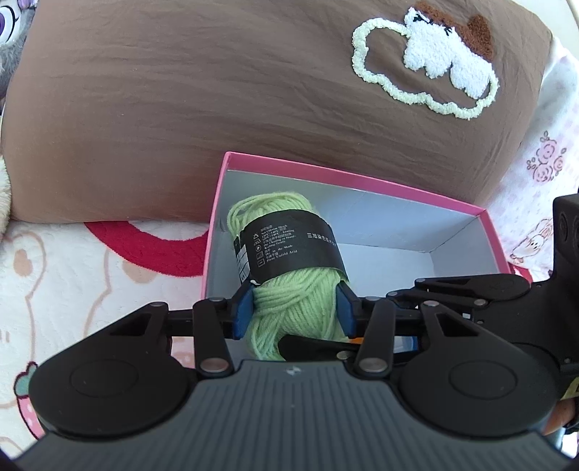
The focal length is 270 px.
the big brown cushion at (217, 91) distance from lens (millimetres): 175
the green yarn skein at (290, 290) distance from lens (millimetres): 137
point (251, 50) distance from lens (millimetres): 166
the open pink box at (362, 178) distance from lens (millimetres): 211
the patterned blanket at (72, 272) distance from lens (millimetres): 192
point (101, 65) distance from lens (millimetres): 145
